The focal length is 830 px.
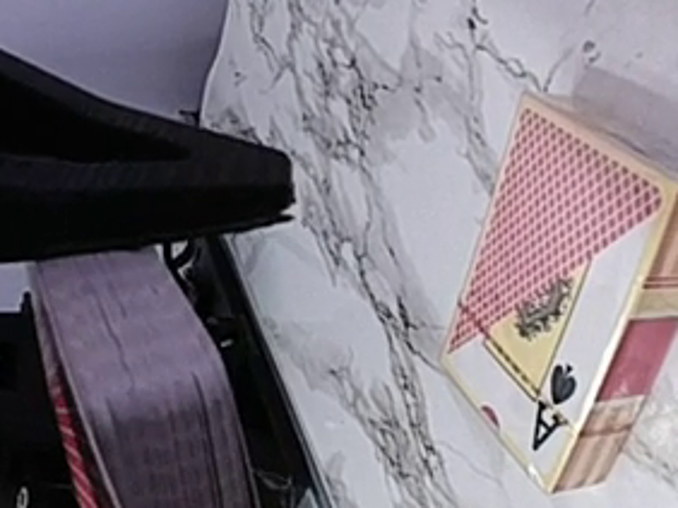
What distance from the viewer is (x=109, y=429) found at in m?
0.080

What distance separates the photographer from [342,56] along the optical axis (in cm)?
37.1

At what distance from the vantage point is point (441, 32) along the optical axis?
11.63 inches

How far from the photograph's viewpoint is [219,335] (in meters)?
0.471

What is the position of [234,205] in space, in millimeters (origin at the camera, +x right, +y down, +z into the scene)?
(-14, -6, 111)

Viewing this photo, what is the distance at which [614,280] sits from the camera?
7.62 inches

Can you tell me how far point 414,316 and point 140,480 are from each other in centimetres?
23.8

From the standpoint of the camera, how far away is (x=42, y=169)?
10.2 cm

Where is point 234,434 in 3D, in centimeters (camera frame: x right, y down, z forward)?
(-1.1, 1.9, 8.6)

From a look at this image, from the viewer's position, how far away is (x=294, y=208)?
418 millimetres

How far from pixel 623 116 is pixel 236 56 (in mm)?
329

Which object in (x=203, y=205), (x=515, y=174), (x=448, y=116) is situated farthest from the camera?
(x=448, y=116)

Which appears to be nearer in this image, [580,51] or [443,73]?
[580,51]

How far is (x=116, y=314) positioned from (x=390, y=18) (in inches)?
10.25

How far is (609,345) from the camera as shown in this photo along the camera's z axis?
0.641ft

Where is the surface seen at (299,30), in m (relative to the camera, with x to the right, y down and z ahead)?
(-0.020, -0.114, 0.413)

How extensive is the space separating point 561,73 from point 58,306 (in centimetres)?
18.5

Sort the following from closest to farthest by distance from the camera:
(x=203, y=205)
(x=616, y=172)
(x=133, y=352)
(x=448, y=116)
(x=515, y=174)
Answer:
(x=133, y=352) < (x=203, y=205) < (x=616, y=172) < (x=515, y=174) < (x=448, y=116)

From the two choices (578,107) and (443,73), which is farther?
(443,73)

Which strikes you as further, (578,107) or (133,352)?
(578,107)

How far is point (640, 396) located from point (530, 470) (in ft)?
0.120

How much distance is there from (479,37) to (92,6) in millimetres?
347

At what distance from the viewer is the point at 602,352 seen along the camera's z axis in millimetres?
197
